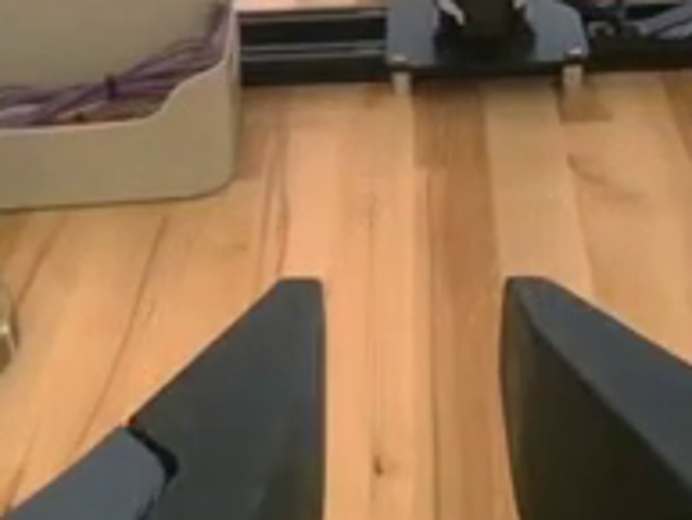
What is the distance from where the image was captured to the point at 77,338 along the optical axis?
0.574 meters

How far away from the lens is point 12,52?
740 mm

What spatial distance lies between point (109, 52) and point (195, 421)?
0.695 meters

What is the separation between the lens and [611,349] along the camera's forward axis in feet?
0.293

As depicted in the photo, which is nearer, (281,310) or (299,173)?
(281,310)

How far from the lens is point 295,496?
0.080m

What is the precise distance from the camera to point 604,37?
732 millimetres

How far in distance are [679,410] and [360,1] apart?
76.5cm

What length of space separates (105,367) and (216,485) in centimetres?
50.2

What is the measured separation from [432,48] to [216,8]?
13.8cm

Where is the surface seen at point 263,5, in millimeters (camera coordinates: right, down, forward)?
(-60, -185, 831)

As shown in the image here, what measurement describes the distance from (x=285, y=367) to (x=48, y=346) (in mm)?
507

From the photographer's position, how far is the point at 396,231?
24.57 inches

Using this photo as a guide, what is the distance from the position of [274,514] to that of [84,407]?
0.485 m

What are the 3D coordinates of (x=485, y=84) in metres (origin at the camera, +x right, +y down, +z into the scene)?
(0.089, -0.112, 0.735)

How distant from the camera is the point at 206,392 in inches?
3.17

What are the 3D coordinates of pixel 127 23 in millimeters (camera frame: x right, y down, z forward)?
(-140, -152, 729)

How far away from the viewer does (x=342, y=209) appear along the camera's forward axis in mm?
642

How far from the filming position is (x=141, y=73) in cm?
72.7
